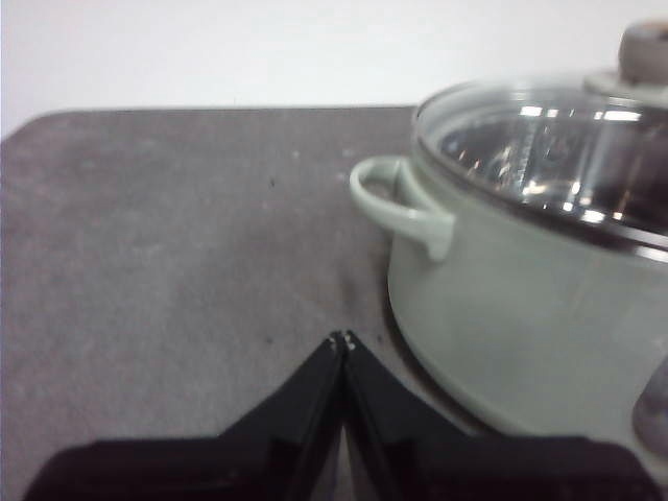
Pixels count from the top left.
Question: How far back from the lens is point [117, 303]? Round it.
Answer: 14 in

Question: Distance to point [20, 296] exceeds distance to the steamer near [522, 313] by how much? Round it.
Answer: 6 in

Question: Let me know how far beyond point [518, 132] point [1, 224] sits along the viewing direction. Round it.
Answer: 4 in

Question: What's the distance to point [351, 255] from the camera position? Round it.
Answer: 16 in

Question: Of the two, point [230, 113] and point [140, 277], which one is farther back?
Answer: point [230, 113]

